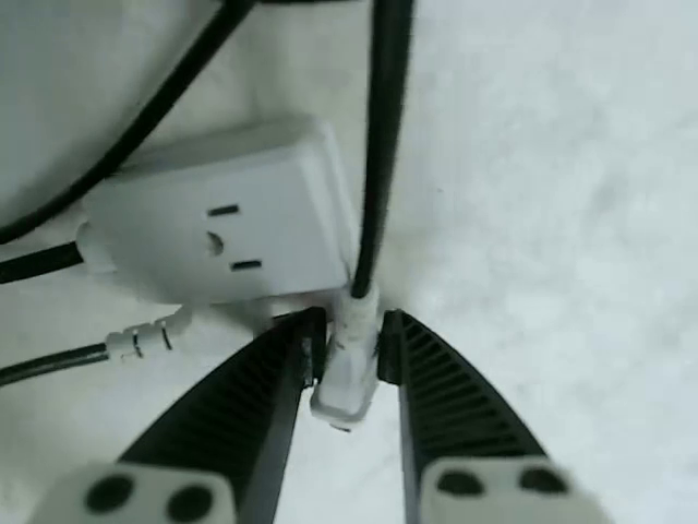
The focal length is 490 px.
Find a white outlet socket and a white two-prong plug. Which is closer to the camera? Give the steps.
White outlet socket: pixel (218, 235), depth ≈ 9.2 cm
White two-prong plug: pixel (347, 370), depth ≈ 11.8 cm
Compare the depths: 9.2 < 11.8
Answer: white outlet socket
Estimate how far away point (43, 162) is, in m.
0.108
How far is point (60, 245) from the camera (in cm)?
10.9
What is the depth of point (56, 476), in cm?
17.4
